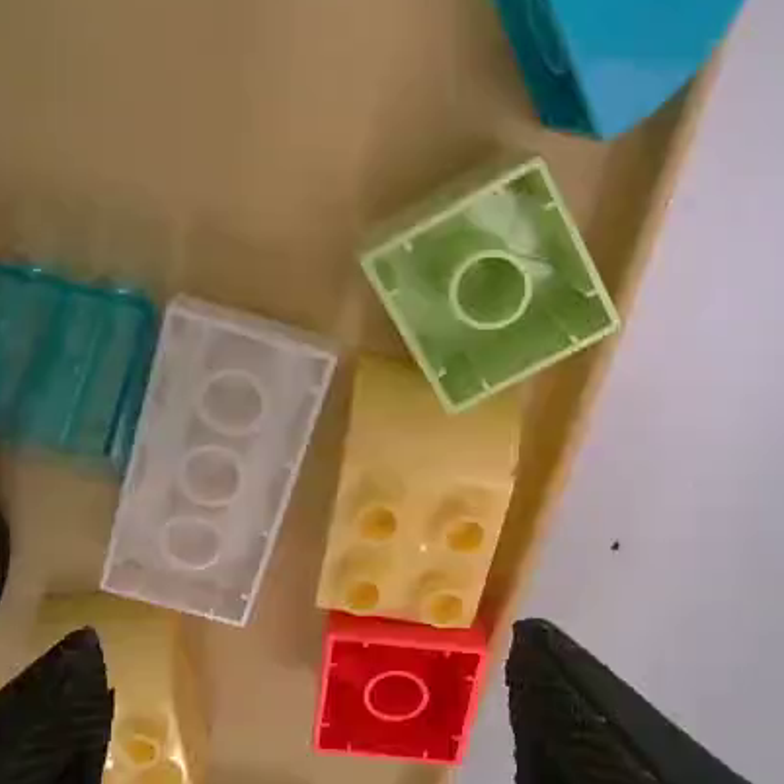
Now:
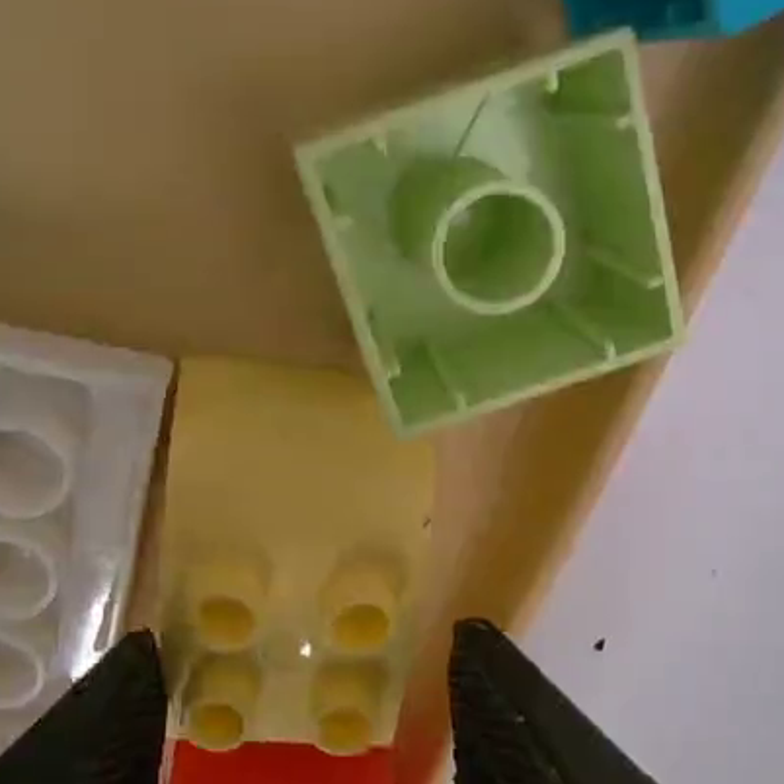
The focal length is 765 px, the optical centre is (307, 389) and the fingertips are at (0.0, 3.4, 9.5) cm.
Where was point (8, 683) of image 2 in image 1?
[198, 553]
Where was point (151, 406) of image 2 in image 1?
[324, 369]
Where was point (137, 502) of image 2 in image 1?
[309, 430]
